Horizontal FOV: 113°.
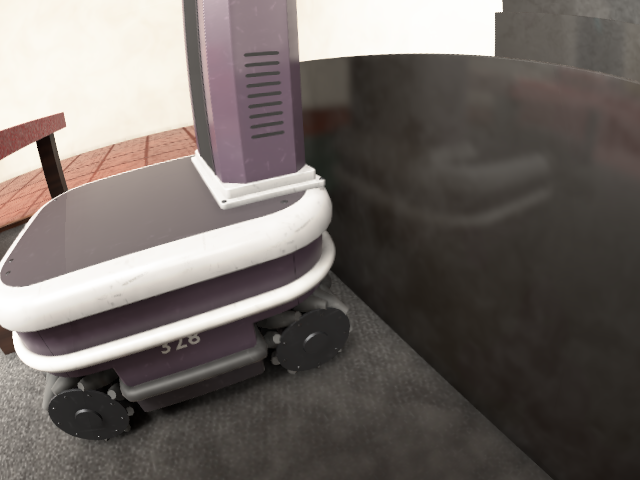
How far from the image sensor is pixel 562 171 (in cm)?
20.3

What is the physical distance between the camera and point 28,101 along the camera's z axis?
1.96m

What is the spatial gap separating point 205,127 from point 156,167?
211 mm

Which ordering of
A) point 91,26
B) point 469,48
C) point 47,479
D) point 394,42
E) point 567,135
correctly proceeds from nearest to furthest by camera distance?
point 567,135 < point 47,479 < point 469,48 < point 394,42 < point 91,26

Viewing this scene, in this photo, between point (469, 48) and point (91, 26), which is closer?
point (469, 48)

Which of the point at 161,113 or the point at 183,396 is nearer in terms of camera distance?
the point at 183,396

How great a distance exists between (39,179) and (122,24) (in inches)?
62.85

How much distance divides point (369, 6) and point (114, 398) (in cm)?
252.7

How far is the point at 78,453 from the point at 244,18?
22.41 inches

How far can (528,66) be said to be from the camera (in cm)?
19.8

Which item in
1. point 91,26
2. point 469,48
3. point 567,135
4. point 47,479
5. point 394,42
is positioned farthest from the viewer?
point 91,26

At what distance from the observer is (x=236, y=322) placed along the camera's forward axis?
13.20 inches

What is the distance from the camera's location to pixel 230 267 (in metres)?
0.29

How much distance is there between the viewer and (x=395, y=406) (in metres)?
0.38

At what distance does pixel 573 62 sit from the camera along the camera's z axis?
0.56m

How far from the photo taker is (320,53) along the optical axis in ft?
8.68

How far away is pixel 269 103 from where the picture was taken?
0.32 meters

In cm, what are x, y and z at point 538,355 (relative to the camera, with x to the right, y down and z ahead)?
(21.8, 11.5, 25.9)

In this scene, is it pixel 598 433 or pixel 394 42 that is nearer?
pixel 598 433

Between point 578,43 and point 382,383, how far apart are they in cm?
90.3

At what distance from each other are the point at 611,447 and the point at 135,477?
52.5 cm

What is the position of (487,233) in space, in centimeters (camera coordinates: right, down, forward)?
(16.6, -0.6, 29.3)

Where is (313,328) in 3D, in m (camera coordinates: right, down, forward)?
(-0.008, 0.111, 0.396)
